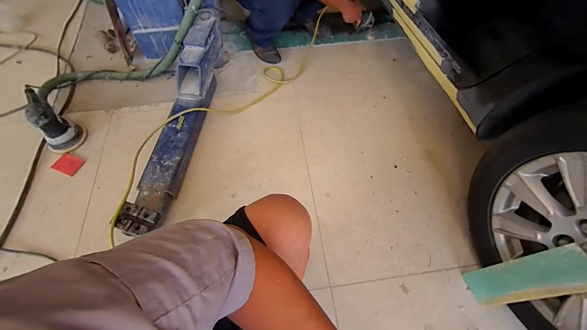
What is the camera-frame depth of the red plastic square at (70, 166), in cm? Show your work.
Edges: (50, 167), (85, 161)
True size parallel to the image plane ≈ 13.3 cm
Size in pixels = √((85 - 50)² + (167 - 161)²) = 36 px
Focal length ≈ 260 px
Depth = focal length · true size / size in pixels = 260 · 13.3 / 36 = 96.1 cm
